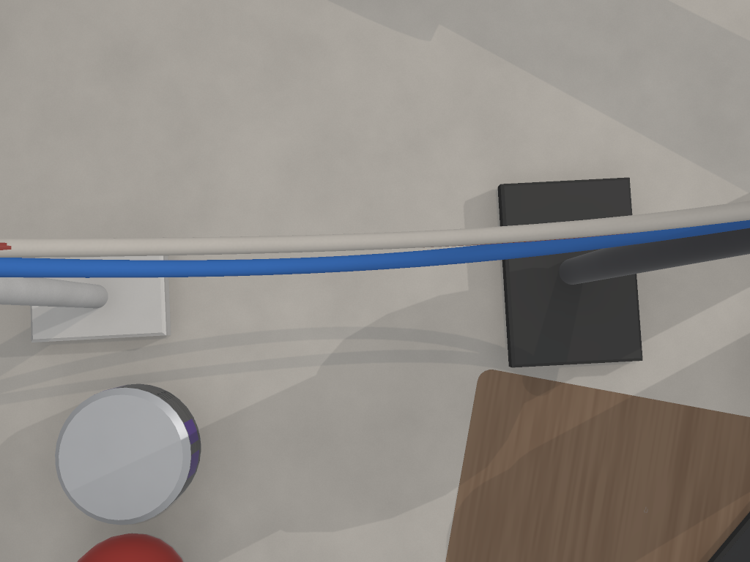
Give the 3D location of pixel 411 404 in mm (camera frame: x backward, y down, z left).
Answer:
(-485, 83, -25)

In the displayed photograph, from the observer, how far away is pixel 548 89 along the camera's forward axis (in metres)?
0.496

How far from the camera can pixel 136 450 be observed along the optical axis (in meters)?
0.448

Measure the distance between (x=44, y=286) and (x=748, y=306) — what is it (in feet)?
1.447

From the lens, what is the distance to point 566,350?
47.2 centimetres

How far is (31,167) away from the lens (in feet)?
1.616

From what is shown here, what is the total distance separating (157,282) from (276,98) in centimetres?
14.9

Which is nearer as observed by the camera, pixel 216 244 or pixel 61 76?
pixel 216 244

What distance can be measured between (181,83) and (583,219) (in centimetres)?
28.7

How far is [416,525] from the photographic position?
480 mm

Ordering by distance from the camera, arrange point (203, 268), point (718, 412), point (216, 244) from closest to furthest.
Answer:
point (216, 244)
point (203, 268)
point (718, 412)

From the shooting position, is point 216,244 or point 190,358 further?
point 190,358

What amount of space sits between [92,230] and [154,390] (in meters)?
0.119

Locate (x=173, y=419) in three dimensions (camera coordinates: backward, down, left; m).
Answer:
(-0.450, 0.086, 0.126)

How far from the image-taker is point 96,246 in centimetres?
20.2

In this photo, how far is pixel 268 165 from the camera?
49.3cm

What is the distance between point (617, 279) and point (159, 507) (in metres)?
0.326

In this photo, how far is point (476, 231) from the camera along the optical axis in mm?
226

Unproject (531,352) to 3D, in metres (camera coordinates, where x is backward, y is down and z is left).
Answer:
(-0.472, 0.047, -0.102)

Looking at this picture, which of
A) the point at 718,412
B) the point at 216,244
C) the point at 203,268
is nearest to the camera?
the point at 216,244

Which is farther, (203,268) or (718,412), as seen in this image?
(718,412)

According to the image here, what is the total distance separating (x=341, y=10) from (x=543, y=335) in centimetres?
26.1

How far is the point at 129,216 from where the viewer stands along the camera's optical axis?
0.491 meters
